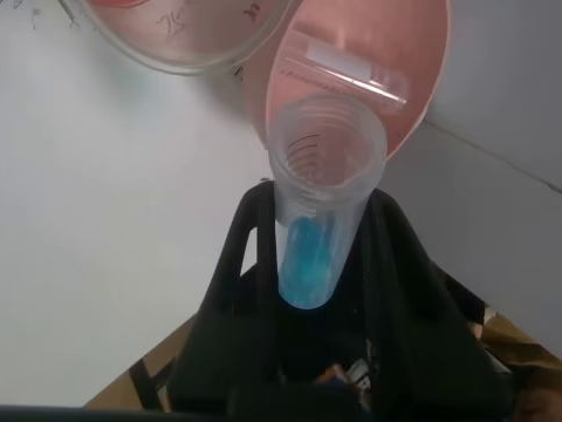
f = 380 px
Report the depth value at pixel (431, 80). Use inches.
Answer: approx. 10.8in
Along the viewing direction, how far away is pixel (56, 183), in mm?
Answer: approx. 232mm
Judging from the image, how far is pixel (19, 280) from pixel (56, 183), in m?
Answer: approx. 0.077m
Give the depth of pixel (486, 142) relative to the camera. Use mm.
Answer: approx. 390mm
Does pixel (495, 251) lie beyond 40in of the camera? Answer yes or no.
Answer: no
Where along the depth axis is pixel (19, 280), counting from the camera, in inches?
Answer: approx. 10.0in
